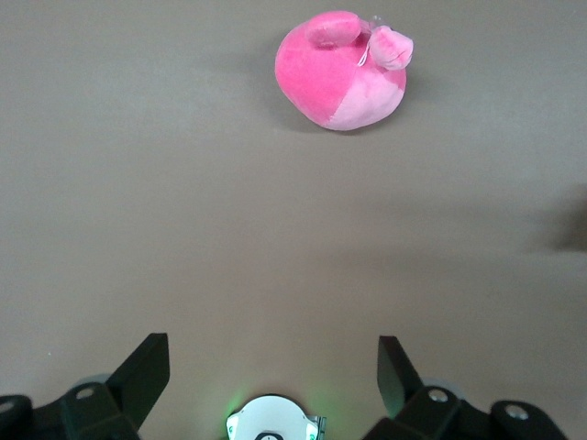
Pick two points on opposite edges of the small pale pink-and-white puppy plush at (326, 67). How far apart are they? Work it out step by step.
Real size ≈ 17.7 cm
Opposite edges: (276, 58), (404, 83)
Size in the image = √((404 − 276)² + (83 − 58)²) = 130 px
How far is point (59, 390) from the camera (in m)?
0.71
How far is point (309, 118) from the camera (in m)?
0.52
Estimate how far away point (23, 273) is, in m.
0.66
